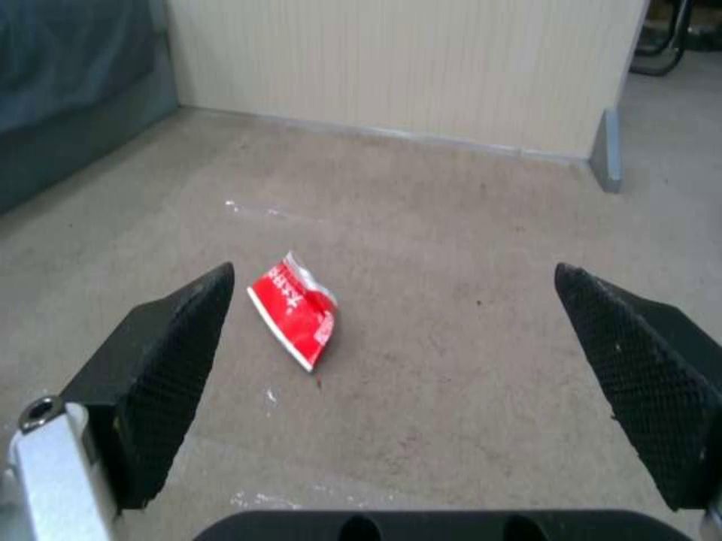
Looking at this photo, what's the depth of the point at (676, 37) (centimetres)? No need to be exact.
225 centimetres
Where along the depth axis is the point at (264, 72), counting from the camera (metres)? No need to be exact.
1.13 metres
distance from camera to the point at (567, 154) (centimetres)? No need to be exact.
103 centimetres
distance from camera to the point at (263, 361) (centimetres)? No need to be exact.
51 centimetres
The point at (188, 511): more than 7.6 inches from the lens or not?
yep
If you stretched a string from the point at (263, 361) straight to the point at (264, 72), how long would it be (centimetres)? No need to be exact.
85 centimetres
